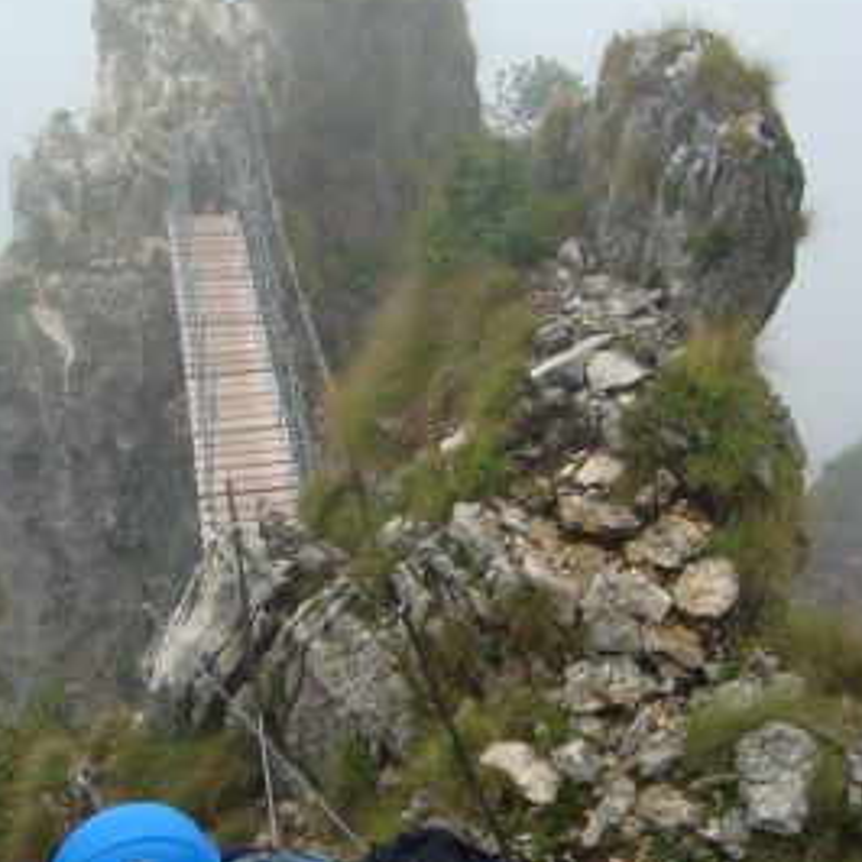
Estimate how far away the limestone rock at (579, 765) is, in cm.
843.8
